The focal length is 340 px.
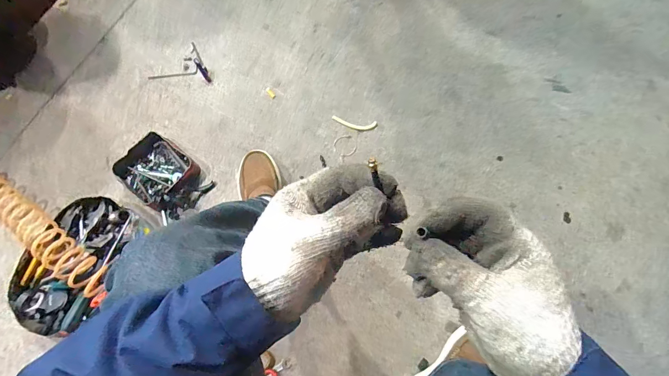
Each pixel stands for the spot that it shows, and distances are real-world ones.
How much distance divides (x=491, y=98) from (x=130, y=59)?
101.1 cm

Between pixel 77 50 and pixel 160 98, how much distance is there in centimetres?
30.1

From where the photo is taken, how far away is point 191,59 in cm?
96.3

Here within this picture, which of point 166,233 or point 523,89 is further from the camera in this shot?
point 523,89

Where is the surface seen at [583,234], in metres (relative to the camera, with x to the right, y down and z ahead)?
(0.603, 0.112, 0.829)

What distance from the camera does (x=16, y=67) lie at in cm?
102.4

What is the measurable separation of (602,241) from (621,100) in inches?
14.22

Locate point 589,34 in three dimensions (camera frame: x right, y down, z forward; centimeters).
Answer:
(69.0, -41.7, 92.7)

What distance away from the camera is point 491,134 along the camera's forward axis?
2.974 ft

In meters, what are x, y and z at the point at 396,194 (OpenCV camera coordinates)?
(0.046, 0.005, 0.257)

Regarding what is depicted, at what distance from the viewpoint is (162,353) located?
0.246 metres

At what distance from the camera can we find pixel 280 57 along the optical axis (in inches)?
38.57

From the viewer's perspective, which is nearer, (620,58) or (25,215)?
(25,215)

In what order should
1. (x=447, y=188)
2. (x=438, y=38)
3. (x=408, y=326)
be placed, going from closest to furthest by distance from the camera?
(x=408, y=326) < (x=447, y=188) < (x=438, y=38)

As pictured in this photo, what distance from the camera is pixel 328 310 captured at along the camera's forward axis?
0.803m

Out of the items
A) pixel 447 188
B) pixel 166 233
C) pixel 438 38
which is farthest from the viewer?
pixel 438 38

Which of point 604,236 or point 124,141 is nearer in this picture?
point 604,236

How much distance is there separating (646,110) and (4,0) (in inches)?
67.55

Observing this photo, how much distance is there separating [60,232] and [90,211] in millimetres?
73

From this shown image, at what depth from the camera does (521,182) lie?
2.876ft

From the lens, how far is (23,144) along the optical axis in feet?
3.030

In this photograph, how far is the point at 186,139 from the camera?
0.910m

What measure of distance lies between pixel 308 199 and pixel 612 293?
0.877 m
